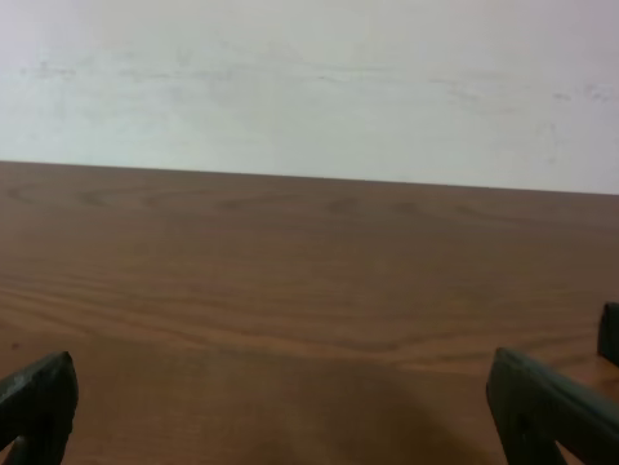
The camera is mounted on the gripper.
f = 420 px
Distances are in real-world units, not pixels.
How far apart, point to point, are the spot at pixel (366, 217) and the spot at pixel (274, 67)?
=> 0.223 meters.
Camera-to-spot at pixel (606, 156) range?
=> 0.565 meters.
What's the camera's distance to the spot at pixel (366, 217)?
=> 0.509 meters.
